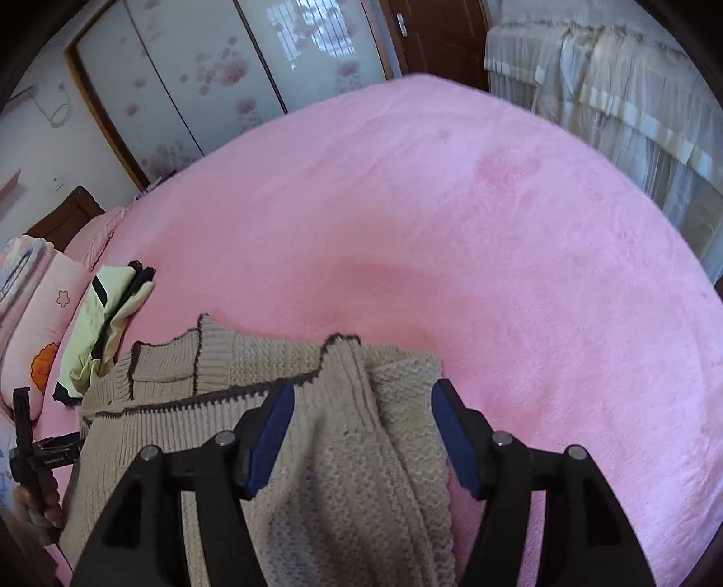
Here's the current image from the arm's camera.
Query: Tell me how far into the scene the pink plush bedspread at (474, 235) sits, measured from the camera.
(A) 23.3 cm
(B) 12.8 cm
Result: A
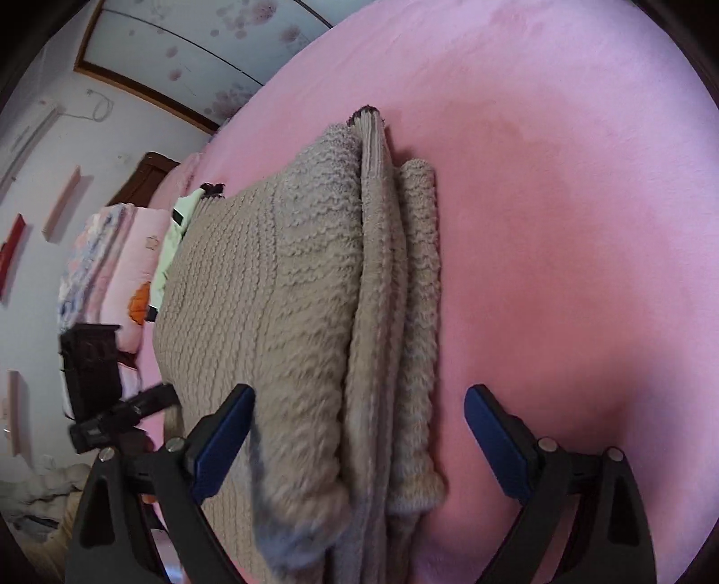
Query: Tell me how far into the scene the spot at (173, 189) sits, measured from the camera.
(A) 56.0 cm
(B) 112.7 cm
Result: B
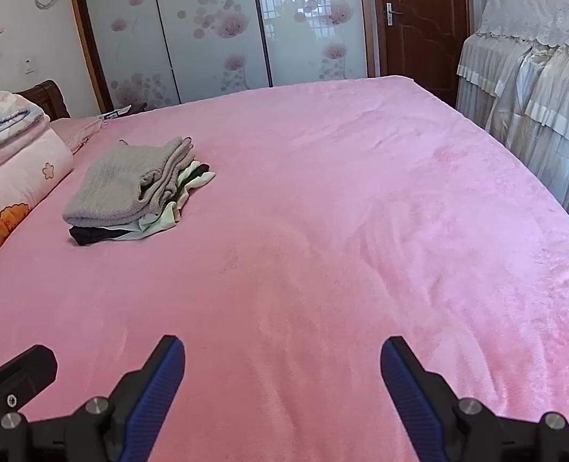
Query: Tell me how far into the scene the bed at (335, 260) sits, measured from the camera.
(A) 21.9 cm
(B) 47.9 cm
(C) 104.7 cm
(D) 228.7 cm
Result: B
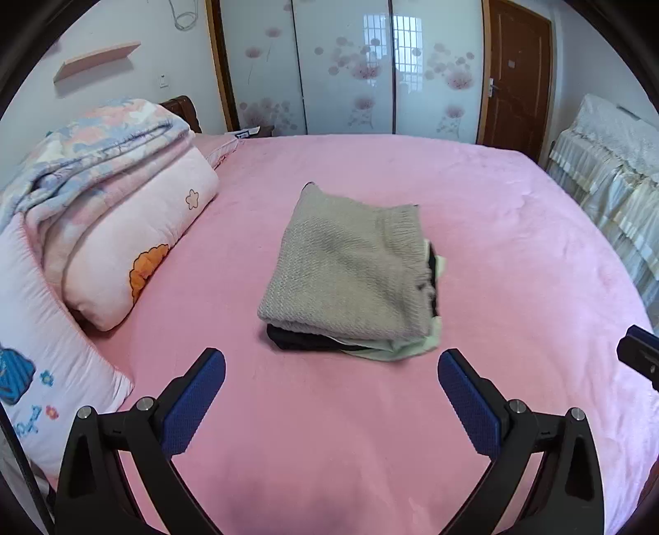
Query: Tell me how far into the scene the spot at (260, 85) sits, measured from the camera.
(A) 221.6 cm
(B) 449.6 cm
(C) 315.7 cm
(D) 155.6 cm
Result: D
